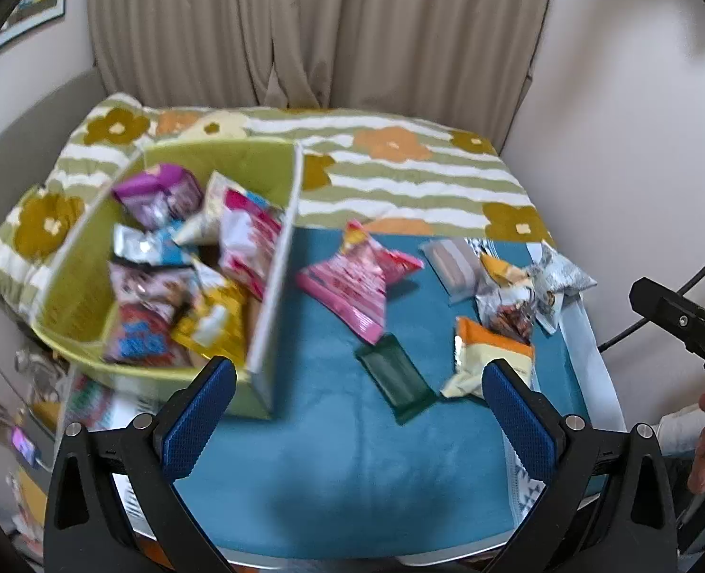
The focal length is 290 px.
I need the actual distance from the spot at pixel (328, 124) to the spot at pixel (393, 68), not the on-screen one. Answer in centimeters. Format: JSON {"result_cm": 42.9}
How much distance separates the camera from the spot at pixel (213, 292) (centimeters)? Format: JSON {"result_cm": 27.2}
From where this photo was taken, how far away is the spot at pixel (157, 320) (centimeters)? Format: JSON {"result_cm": 24.2}
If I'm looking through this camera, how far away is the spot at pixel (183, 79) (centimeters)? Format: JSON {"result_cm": 92.3}
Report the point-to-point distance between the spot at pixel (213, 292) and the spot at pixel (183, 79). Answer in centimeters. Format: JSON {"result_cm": 131.8}
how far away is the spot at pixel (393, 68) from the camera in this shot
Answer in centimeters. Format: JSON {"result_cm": 103.3}
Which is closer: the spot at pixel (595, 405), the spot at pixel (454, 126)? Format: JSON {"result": "spot at pixel (595, 405)"}
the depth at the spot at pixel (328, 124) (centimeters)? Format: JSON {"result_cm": 103.5}
